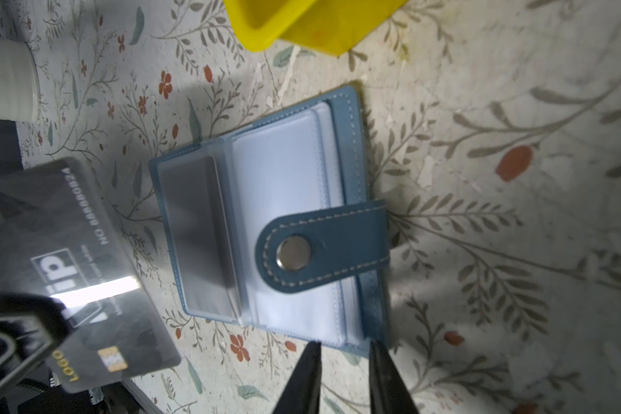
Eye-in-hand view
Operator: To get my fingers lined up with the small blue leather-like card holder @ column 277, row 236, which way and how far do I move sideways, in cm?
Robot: 2.0 left
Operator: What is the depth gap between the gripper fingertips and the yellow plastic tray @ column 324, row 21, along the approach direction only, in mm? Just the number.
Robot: 25
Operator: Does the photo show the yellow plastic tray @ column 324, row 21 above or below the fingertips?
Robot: above
